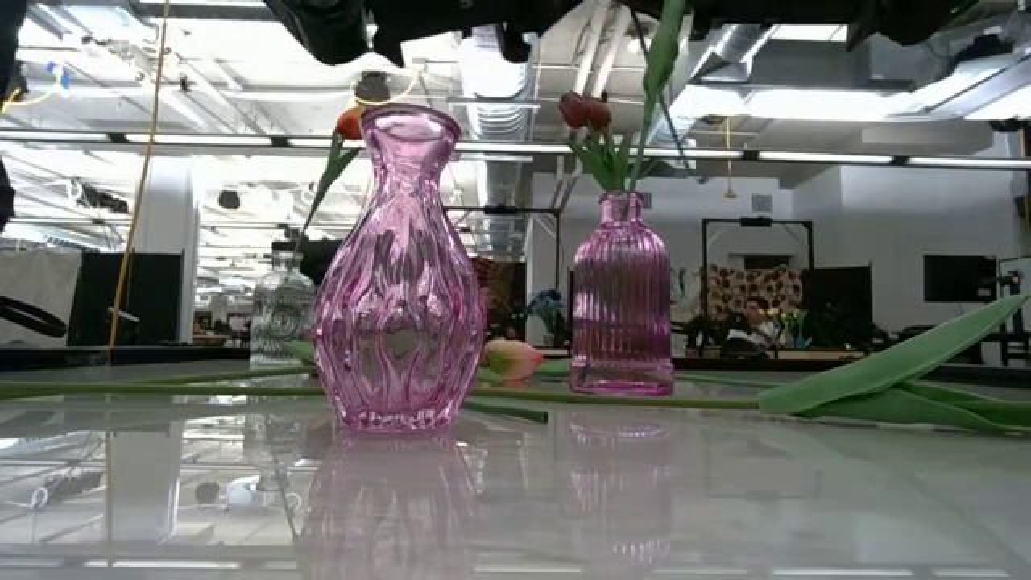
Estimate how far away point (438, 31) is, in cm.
45.9
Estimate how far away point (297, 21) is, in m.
0.421
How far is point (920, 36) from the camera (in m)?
0.424
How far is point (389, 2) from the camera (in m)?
0.427
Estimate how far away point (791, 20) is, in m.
0.433
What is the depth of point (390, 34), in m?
0.432
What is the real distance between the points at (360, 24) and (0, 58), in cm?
26.9
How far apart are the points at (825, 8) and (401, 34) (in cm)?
34.3
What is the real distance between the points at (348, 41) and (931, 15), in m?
0.456
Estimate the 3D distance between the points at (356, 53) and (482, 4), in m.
0.118
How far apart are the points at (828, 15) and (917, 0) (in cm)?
5.7
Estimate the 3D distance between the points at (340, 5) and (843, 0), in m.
0.390
